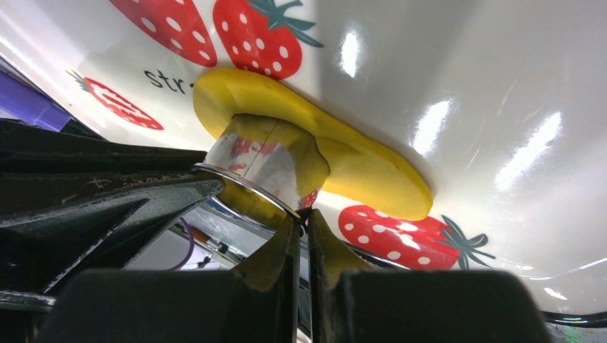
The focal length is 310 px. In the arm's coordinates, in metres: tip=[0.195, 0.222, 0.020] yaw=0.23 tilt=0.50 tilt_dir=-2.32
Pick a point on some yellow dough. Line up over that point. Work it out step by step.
Yellow dough: pixel (374, 178)
Spot straight below the gripper: (321, 176)
Gap right in the picture ≈ 0.023 m
Gap up in the picture ≈ 0.023 m
Picture right, in the arm's axes = (cos(yaw), sin(yaw)) = (cos(0.23), sin(0.23)) = (0.974, 0.228)
Picture up, in the arm's axes = (-sin(yaw), cos(yaw)) = (-0.228, 0.974)
Move = gap right × picture right + gap up × picture up = 0.023 × (0.974, 0.228) + 0.023 × (-0.228, 0.974) = (0.017, 0.028) m
Target = tip + move = (0.195, 0.222) + (0.017, 0.028) = (0.212, 0.250) m
Length of the move = √(0.017² + 0.028²) = 0.033 m
Already lined up (within 0.02 m)? 0.033 ≥ 0.02, so no
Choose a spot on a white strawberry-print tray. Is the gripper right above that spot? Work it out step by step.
White strawberry-print tray: pixel (467, 80)
Spot straight below the gripper: (321, 176)
Gap right in the picture ≈ 0.034 m
Gap up in the picture ≈ 0.083 m
Picture right, in the arm's axes = (cos(yaw), sin(yaw)) = (cos(0.23), sin(0.23)) = (0.974, 0.228)
Picture up, in the arm's axes = (-sin(yaw), cos(yaw)) = (-0.228, 0.974)
Move = gap right × picture right + gap up × picture up = 0.034 × (0.974, 0.228) + 0.083 × (-0.228, 0.974) = (0.014, 0.089) m
Target = tip + move = (0.195, 0.222) + (0.014, 0.089) = (0.209, 0.311) m
Length of the move = √(0.014² + 0.089²) = 0.090 m
Lined up (within 0.02 m)? 0.090 ≥ 0.02, so no
